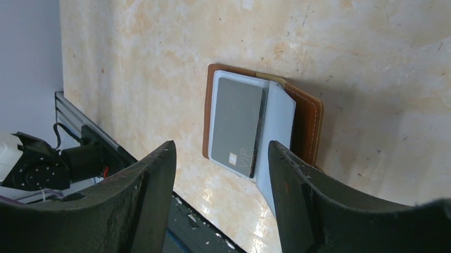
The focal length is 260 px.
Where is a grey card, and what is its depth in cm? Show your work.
Location: (240, 96)
Opposite edges: (230, 168), (243, 83)
Apparent size = √((243 - 230)² + (168 - 83)²) = 86 px
Physical size ≈ 8.5 cm
Depth = focal length × physical size / apparent size = 260 × 8.5 / 86 = 25.7 cm
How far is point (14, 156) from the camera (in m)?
0.37
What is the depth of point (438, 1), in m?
0.14
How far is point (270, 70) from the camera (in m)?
0.23
